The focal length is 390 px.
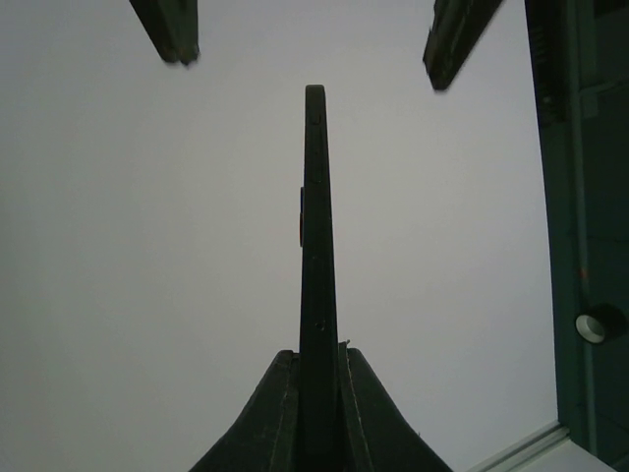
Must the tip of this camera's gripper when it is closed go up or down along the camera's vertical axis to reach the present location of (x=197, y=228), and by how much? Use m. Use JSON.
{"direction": "up", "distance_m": 0.044}

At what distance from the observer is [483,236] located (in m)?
0.66

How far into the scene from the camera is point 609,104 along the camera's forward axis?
1936 mm

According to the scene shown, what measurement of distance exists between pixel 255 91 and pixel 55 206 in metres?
0.28

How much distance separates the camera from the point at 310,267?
0.09 metres

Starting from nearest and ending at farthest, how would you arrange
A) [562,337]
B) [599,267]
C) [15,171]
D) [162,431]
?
[15,171] → [162,431] → [599,267] → [562,337]

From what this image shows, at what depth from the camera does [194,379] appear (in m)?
0.53

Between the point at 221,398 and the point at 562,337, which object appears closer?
the point at 221,398

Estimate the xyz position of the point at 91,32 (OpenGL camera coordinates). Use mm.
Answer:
(-252, 230, -428)

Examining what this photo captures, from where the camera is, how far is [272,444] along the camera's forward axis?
0.179ft

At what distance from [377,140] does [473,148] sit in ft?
0.58

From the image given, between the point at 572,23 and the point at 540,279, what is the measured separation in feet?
5.82

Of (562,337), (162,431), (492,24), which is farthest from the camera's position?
(562,337)

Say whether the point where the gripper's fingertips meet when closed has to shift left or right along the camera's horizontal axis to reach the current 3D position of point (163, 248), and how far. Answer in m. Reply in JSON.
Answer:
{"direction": "left", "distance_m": 0.195}

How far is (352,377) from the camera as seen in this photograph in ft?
0.24

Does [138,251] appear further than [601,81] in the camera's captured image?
No

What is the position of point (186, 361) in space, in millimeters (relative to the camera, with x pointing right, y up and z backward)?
(-177, -168, -521)

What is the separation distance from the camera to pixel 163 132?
468mm

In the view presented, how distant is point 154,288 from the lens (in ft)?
1.61

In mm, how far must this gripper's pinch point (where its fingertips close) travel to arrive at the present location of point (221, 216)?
434

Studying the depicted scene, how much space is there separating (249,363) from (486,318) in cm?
43.2

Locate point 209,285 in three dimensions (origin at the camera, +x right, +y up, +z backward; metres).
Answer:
(-0.142, -0.064, -0.515)

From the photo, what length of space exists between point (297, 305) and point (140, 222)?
24.0 centimetres

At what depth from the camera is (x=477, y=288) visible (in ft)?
2.21

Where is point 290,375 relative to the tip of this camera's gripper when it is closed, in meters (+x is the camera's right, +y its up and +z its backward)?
(-0.006, 0.006, 0.019)

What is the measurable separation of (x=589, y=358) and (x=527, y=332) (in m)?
2.40
